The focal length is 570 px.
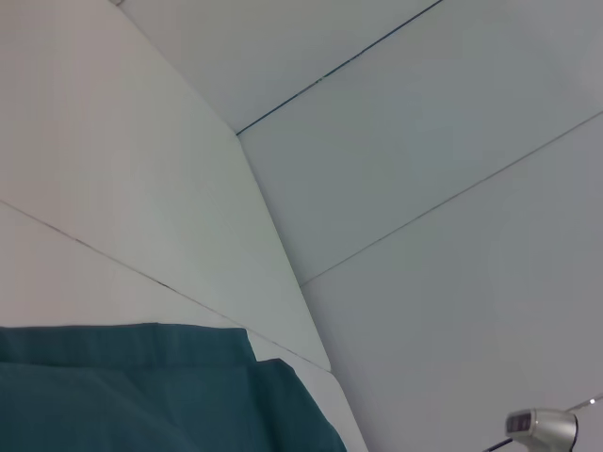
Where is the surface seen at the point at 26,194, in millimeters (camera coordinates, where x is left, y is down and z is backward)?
(200, -26, -432)

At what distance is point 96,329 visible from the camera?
42.0 centimetres

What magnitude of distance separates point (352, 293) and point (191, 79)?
0.495 metres

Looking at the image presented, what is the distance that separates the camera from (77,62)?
2.156ft

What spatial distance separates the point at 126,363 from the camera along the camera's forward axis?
428mm

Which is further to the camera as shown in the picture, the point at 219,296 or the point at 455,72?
the point at 455,72

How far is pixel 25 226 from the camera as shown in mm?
410

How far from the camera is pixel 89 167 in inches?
21.44

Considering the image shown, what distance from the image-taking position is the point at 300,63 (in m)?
1.122

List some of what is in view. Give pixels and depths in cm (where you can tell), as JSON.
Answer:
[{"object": "shirt", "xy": [141, 396], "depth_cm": 42.0}, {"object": "small metal fitting", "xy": [542, 428]}]

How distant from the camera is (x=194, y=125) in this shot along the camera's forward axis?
38.07 inches

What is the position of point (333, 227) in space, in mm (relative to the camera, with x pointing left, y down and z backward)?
(-69, -5, -1057)

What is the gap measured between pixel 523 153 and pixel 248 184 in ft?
1.603

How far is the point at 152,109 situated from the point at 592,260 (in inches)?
26.68

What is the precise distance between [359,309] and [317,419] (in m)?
0.381

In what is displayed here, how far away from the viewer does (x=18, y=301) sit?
362 millimetres

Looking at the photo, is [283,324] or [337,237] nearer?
[283,324]

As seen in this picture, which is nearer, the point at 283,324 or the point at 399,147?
the point at 283,324
